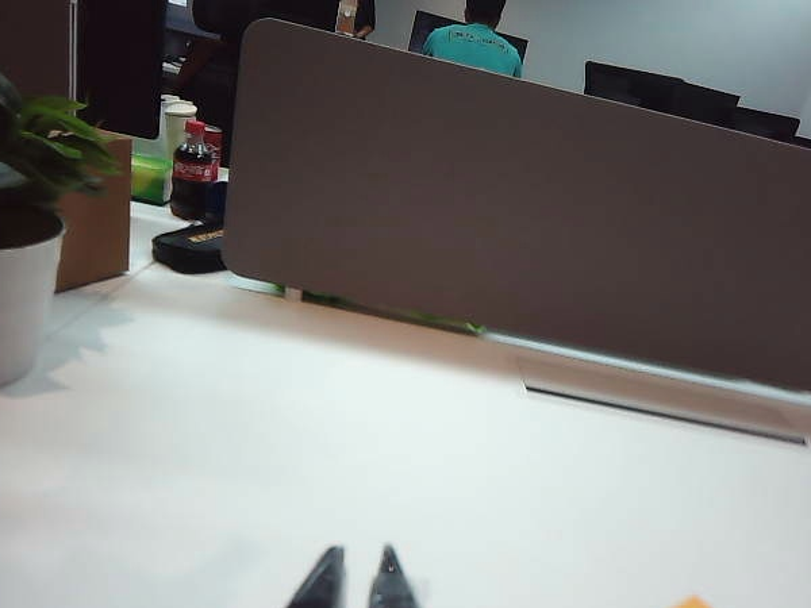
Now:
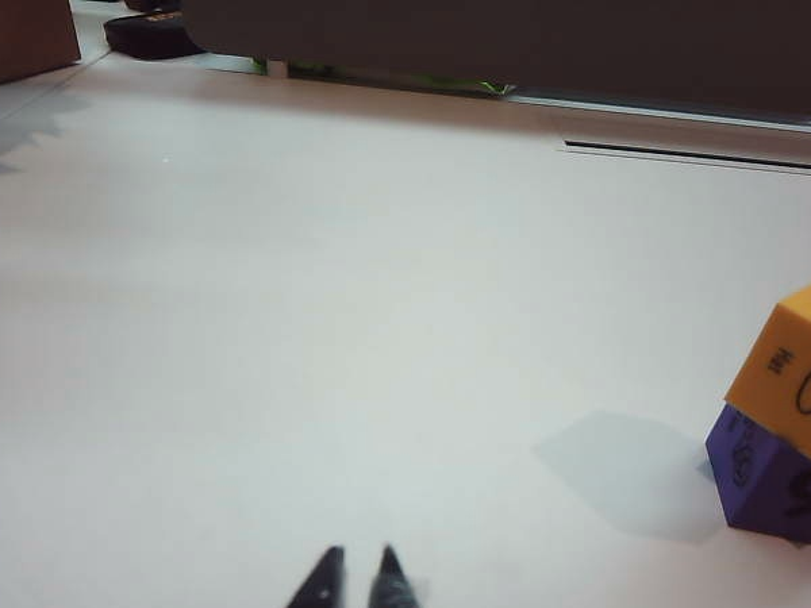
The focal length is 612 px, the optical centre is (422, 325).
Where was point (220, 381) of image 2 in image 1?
out of view
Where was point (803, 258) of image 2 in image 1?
[713, 529]
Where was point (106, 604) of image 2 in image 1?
out of view
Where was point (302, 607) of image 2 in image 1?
on the gripper
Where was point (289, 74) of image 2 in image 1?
[303, 299]
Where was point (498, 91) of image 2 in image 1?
[475, 329]
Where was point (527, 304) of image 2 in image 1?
[474, 561]
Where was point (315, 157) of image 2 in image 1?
[314, 389]
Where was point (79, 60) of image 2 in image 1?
[126, 271]
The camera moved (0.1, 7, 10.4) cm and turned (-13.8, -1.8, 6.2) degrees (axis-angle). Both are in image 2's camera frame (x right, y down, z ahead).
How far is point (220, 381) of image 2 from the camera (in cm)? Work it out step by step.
Match in image 1: out of view, so can't triangulate
Depth by eye ≈ 30.3 cm
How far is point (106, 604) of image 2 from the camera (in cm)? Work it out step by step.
Match in image 1: out of view, so can't triangulate
Depth by eye ≈ 21.0 cm
